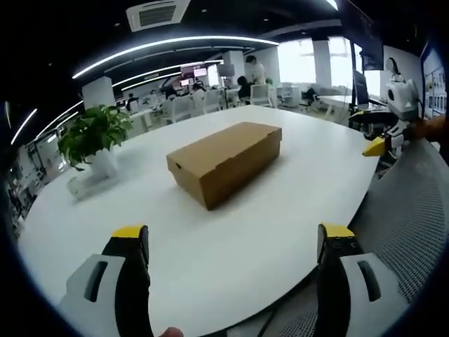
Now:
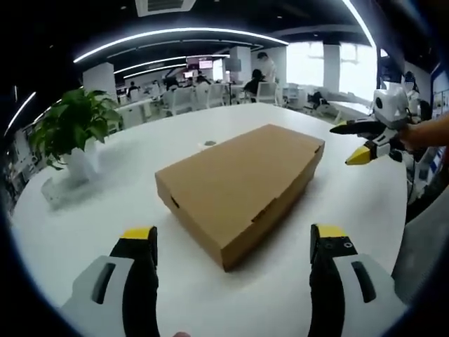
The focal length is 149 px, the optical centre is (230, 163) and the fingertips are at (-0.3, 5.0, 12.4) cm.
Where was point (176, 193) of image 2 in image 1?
[178, 162]
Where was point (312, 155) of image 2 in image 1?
[265, 136]
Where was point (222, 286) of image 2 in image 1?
[205, 219]
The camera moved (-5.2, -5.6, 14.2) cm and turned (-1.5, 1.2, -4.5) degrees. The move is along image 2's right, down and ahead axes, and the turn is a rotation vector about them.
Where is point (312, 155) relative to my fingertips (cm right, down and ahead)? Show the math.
Match in image 1: (265, 136)
Lens distortion: too large to triangulate
Depth by eye ≈ 22.5 cm
Right of the camera ≈ 13.9 cm
Down from the camera ≈ -1.3 cm
From the fingertips = (right, down, depth) - fingertips = (13.9, -1.3, 22.5) - (-0.3, 5.0, 12.4) = (14.2, -6.3, 10.1) cm
If I closed now, would that point be between the fingertips? no
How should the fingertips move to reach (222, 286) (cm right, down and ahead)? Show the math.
Match in image 1: (205, 219)
Lens distortion: too large to triangulate
Depth by eye ≈ 14.2 cm
Right of the camera ≈ -1.1 cm
Down from the camera ≈ 15.7 cm
From the fingertips = (right, down, depth) - fingertips = (-1.1, 15.7, 14.2) - (-0.3, 5.0, 12.4) = (-0.8, 10.7, 1.8) cm
If I closed now, would that point be between the fingertips? no
